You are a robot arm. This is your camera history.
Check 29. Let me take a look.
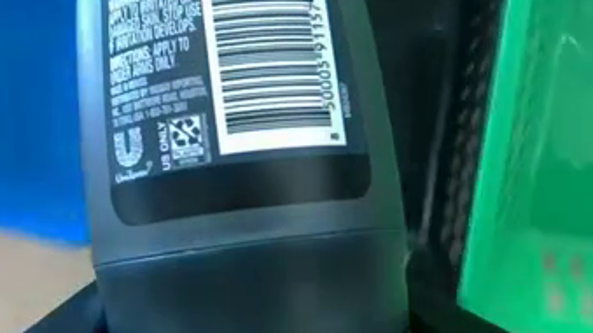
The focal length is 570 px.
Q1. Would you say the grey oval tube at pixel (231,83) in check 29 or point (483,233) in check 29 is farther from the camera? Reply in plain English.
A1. From the camera's viewpoint, the farther of the grey oval tube at pixel (231,83) in check 29 and point (483,233) in check 29 is point (483,233) in check 29.

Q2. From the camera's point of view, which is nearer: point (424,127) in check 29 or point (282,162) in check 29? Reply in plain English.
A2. Looking at point (424,127) in check 29 and point (282,162) in check 29, what sits nearer the lens is point (282,162) in check 29.

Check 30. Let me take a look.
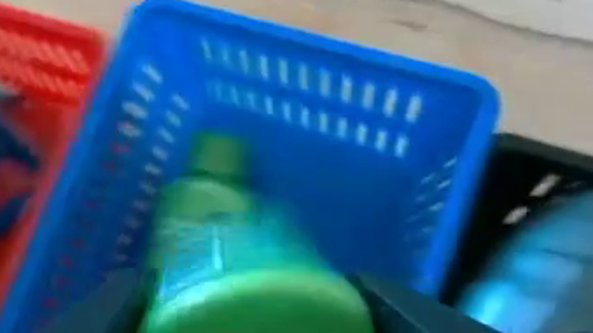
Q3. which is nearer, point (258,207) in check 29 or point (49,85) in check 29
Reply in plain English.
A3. Between point (258,207) in check 29 and point (49,85) in check 29, the one that comes first in depth is point (258,207) in check 29.

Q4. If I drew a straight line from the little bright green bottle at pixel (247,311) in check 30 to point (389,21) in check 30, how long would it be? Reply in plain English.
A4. As the crow flies, the little bright green bottle at pixel (247,311) in check 30 to point (389,21) in check 30 is 17.8 centimeters.

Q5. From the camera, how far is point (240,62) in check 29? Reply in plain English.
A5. Looking through the camera, point (240,62) in check 29 is about 7.2 centimeters away.

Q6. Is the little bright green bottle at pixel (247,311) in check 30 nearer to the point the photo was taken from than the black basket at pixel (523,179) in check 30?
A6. yes

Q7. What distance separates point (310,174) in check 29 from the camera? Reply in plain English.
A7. The distance from the camera to point (310,174) in check 29 is 7.1 centimeters.

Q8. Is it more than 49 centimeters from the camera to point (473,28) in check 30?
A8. no

